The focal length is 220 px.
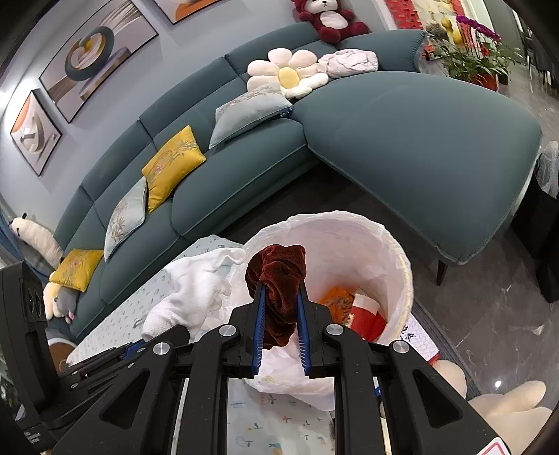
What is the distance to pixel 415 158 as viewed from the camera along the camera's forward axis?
15.11 inches

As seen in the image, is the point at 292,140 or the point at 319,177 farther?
the point at 319,177

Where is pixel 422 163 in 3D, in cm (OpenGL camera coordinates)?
(29.9, 15.1, -36.8)

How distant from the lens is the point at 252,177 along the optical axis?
845 mm

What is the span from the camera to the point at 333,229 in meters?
0.327

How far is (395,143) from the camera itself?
0.433 m

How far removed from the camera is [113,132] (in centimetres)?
109.7

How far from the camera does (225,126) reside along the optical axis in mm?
896

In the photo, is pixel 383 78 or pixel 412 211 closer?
pixel 412 211

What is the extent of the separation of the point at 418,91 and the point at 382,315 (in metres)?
0.712

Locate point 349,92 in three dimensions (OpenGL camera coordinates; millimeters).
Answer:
(286, 590, -726)

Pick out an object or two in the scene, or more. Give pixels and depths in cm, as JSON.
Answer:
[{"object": "red packet", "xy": [367, 317], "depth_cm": 31.3}, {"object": "bin", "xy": [397, 252], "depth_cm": 22.8}, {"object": "scrunchie", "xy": [280, 277], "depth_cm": 11.8}, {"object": "white cloth", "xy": [196, 291], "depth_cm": 16.0}]

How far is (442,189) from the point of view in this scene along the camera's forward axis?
32.7 centimetres

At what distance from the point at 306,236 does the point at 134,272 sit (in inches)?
37.22

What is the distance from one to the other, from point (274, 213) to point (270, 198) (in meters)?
0.132

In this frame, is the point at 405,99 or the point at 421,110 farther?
the point at 405,99

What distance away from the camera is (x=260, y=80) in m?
1.039

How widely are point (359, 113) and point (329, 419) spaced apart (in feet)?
2.599
